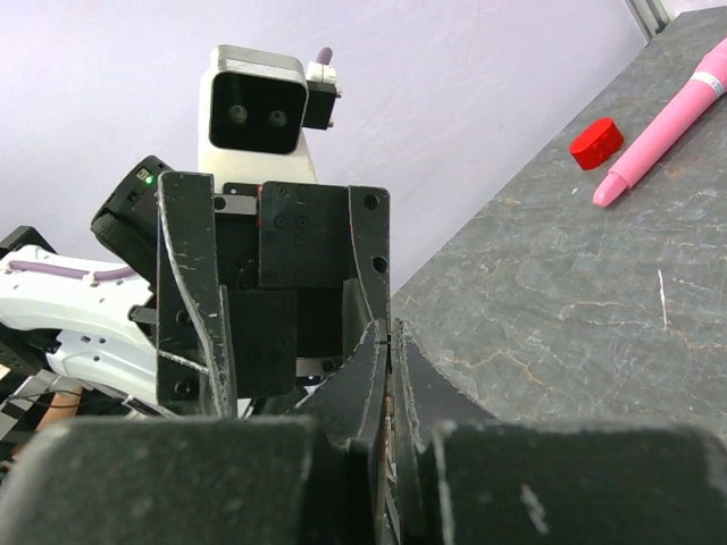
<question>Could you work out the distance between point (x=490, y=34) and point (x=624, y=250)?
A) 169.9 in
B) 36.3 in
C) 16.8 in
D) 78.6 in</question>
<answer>C)</answer>
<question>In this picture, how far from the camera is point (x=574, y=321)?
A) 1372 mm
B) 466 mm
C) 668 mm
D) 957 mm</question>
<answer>B)</answer>
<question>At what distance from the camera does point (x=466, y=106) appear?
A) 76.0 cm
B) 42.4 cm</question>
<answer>A)</answer>
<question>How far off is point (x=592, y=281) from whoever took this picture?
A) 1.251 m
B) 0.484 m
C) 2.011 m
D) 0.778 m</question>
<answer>B)</answer>
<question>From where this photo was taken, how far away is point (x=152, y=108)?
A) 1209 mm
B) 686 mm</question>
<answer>B)</answer>
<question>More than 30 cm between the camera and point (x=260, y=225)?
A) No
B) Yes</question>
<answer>A)</answer>
